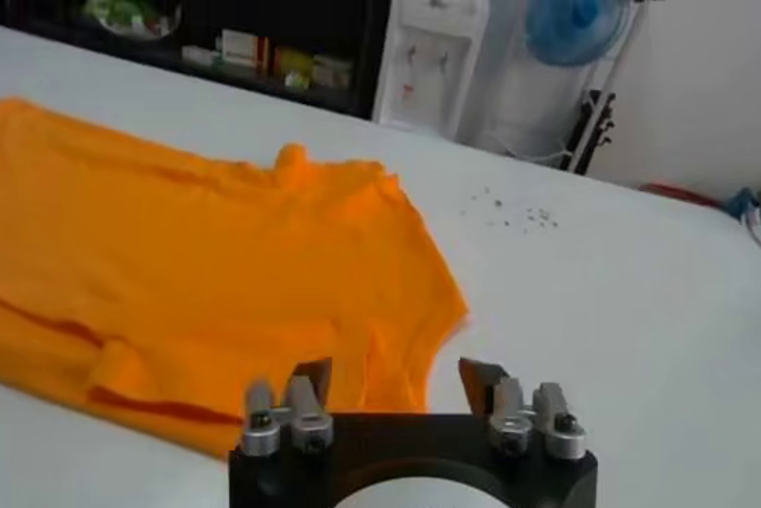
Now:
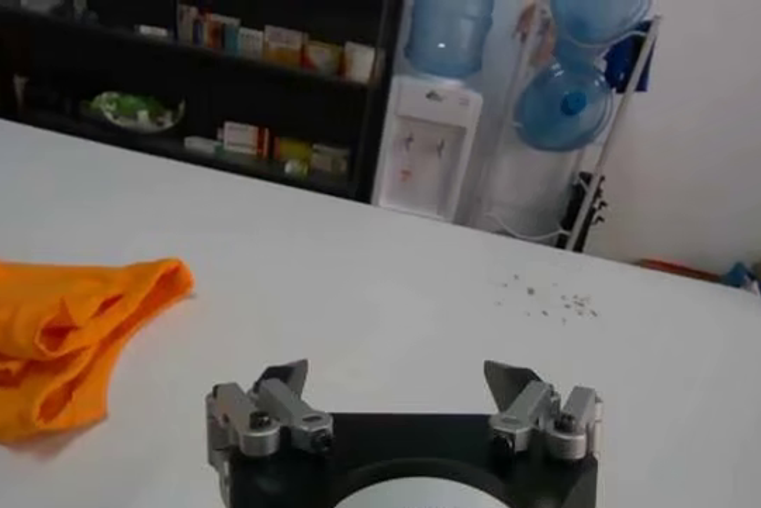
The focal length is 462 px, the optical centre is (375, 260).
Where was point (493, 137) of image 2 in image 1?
[501, 50]
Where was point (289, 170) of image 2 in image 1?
[289, 84]
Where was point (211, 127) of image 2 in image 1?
[209, 36]
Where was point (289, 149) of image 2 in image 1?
[289, 61]
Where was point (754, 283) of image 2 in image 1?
[756, 210]
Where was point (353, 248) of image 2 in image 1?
[332, 159]
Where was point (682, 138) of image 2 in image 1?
[702, 54]
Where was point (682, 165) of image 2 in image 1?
[699, 84]
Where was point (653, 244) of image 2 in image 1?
[659, 167]
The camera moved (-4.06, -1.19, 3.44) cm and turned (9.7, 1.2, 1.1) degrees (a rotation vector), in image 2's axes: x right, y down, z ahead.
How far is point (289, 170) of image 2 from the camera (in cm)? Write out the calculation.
Same point in image 1: (289, 84)
Lens distortion: small
Corrected for the turn = (289, 84) rotated by (-9.7, -1.2, -1.1) degrees = (281, 170)
Disparity in x = 281 − 289 = -8 px, too small to triangulate
Estimated depth ≈ 176.0 cm
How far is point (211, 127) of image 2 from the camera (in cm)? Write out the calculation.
Same point in image 1: (209, 36)
Lens distortion: small
Corrected for the turn = (209, 36) rotated by (-9.7, -1.2, -1.1) degrees = (206, 128)
Disparity in x = 206 − 211 = -5 px, too small to triangulate
Estimated depth ≈ 198.7 cm
